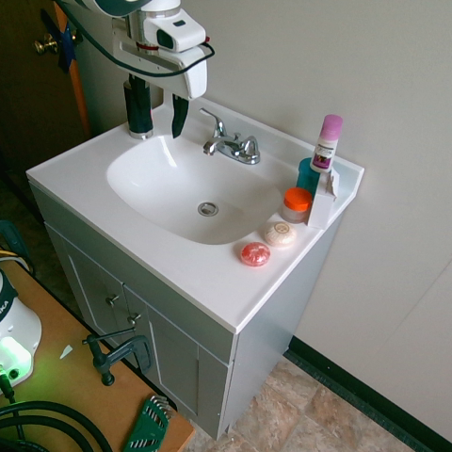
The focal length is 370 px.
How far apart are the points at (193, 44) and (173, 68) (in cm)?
5.2
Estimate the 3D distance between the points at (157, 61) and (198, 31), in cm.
8.8
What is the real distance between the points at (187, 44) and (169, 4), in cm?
6.2
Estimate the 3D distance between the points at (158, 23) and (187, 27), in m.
0.043
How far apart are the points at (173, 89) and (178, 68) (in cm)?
3.9
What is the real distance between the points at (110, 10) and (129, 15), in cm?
8.7
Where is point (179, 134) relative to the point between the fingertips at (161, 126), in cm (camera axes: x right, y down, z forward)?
3.7, 2.0, -2.3
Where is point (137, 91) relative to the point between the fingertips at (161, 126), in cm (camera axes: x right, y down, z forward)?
-3.9, -5.6, -3.0
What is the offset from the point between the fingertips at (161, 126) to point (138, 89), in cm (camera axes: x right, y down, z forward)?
-3.7, -5.8, -3.4
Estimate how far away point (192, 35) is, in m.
0.542
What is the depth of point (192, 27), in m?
0.548
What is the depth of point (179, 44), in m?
0.533
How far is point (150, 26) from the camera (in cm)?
54.1
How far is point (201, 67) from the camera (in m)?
0.574
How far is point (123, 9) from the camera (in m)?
0.474
